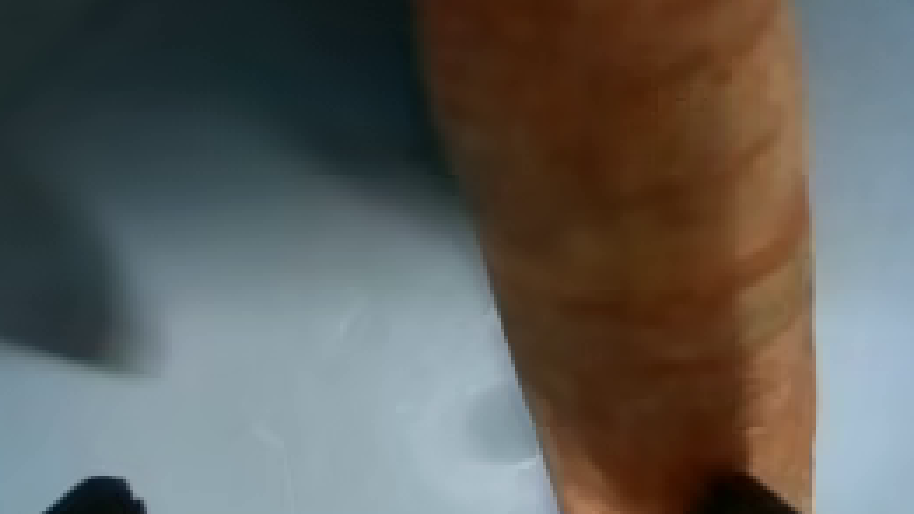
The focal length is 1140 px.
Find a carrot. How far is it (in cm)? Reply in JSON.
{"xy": [611, 47], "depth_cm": 7.7}
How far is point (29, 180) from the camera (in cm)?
9.7
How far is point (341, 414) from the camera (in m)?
0.110
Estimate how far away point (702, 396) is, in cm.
8.9
